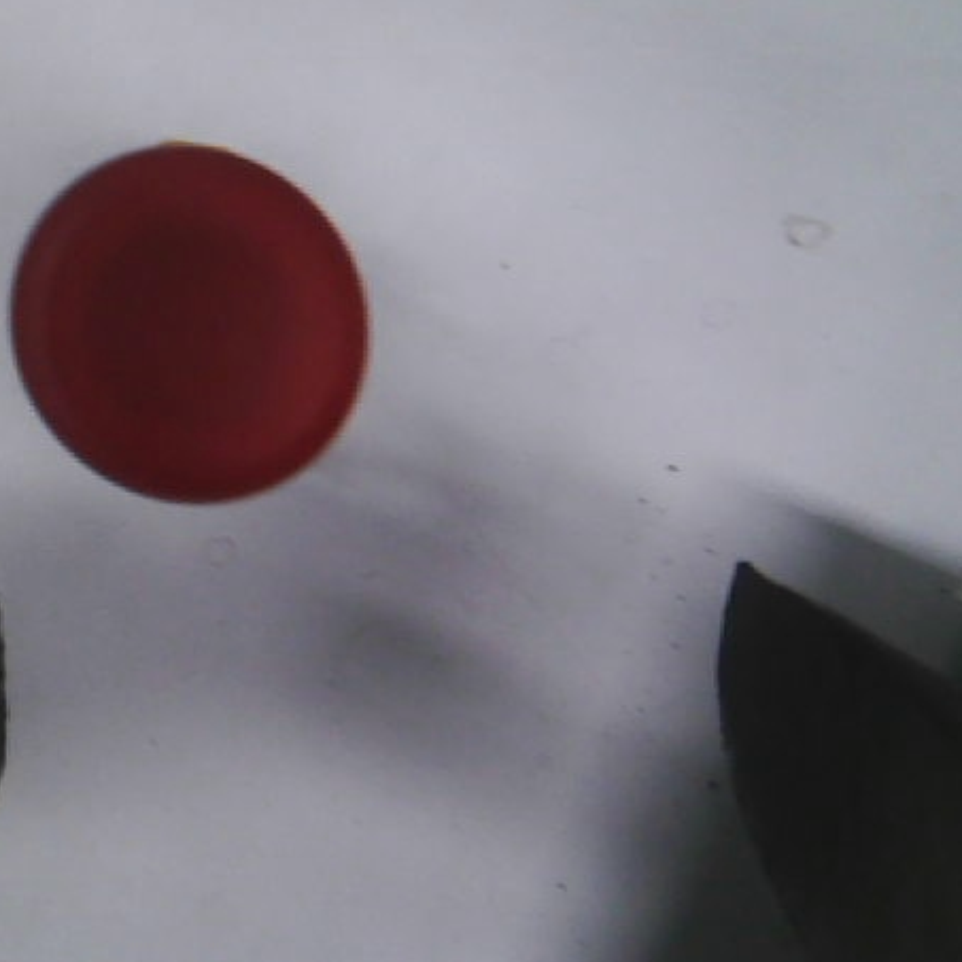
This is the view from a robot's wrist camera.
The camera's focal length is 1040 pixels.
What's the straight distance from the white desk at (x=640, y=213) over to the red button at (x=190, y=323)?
11 cm
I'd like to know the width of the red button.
4 cm
